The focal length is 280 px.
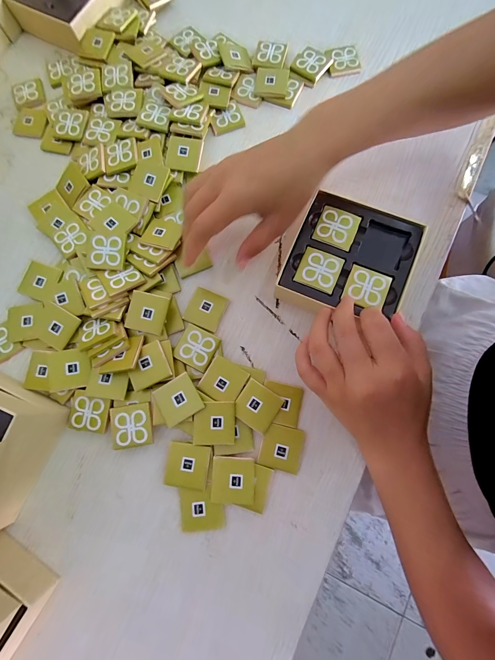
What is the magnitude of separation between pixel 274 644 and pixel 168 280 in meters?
0.321

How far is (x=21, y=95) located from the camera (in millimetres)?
340

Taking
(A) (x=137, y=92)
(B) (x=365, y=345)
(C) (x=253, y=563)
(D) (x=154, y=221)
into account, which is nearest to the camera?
(B) (x=365, y=345)

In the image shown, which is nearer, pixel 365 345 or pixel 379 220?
pixel 365 345

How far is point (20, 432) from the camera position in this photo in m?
0.213

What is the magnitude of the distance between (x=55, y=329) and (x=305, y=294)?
9.28 inches

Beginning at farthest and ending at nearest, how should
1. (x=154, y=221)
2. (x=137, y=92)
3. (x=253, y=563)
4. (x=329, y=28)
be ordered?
(x=329, y=28) → (x=137, y=92) → (x=154, y=221) → (x=253, y=563)

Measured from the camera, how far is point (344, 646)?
80.8 centimetres

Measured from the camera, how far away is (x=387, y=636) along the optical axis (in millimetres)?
806

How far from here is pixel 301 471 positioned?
0.811 feet

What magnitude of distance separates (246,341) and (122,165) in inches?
8.88

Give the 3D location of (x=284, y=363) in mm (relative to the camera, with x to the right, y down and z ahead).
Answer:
(36, 31, 270)

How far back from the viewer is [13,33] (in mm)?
360

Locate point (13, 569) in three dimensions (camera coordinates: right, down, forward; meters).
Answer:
(-0.186, 0.190, 0.226)

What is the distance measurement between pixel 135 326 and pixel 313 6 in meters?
0.731

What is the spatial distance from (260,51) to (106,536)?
529mm

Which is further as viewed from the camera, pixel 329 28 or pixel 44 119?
pixel 329 28

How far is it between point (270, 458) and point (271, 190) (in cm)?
21.9

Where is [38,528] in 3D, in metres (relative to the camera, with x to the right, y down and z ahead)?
(-0.184, 0.175, 0.251)

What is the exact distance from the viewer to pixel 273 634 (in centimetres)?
22.4

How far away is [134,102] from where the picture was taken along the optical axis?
318 mm

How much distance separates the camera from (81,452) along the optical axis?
0.264m

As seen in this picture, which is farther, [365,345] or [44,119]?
[44,119]
